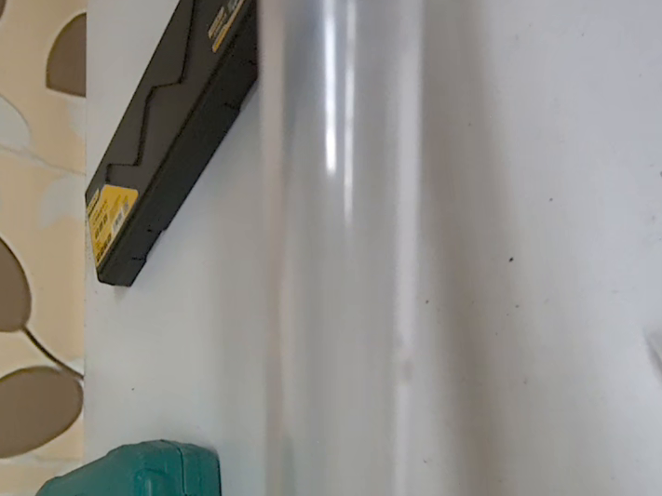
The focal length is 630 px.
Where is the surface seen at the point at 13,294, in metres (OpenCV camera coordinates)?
(-0.279, 0.042, 0.553)

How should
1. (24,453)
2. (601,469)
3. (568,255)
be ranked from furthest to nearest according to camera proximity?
(24,453)
(568,255)
(601,469)

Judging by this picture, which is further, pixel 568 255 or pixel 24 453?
pixel 24 453

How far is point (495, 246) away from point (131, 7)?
446mm

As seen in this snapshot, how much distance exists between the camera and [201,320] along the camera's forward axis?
39.2cm

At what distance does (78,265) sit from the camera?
0.597 m

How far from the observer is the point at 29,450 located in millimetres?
516

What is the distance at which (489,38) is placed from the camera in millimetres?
255

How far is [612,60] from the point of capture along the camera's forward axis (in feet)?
0.699

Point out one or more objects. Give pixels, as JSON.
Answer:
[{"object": "clear test tube", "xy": [341, 326]}]

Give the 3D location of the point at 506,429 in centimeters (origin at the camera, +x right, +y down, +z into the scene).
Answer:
(6.2, 6.1, 21.4)

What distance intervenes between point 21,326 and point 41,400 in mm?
64

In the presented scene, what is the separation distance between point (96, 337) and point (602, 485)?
443 mm

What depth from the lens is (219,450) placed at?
35.3 centimetres

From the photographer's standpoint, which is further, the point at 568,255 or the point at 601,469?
the point at 568,255

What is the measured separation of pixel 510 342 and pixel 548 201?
48 millimetres

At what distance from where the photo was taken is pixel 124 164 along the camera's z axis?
1.502ft

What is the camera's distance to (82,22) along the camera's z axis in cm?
68.8
